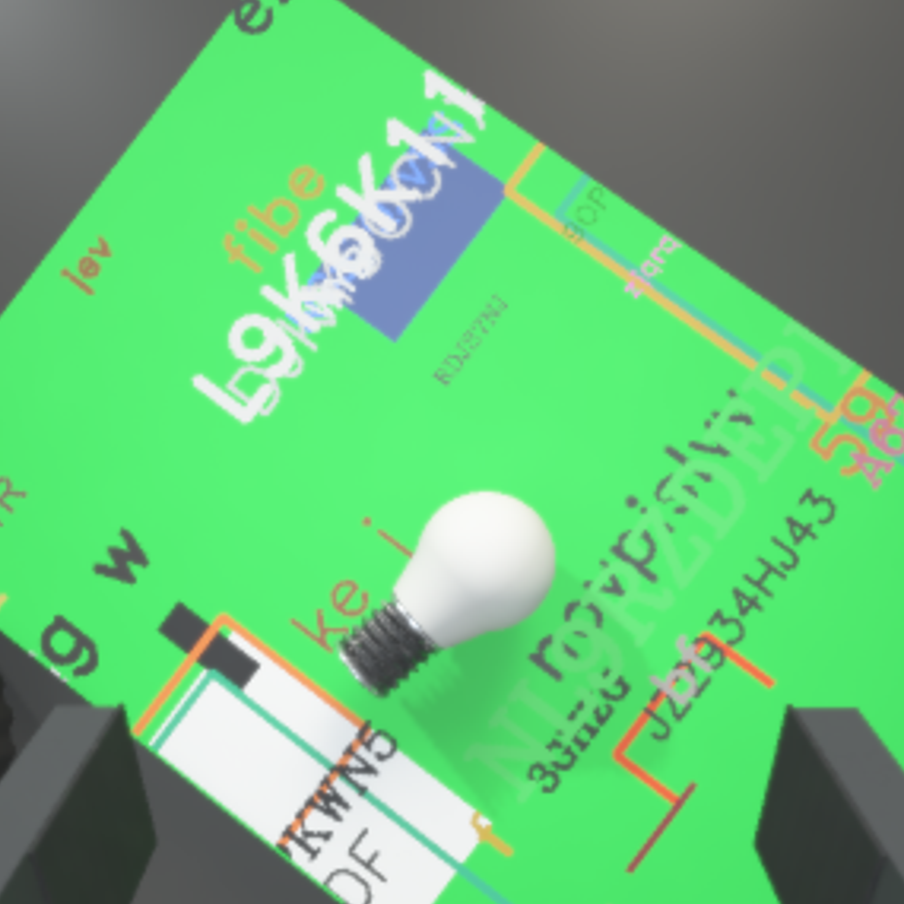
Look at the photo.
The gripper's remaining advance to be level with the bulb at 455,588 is 0.022 m.
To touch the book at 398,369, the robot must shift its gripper 0.009 m left, 0.036 m up and 0.056 m forward.
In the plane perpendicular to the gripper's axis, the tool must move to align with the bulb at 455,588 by 0.000 m right and 0.014 m up.
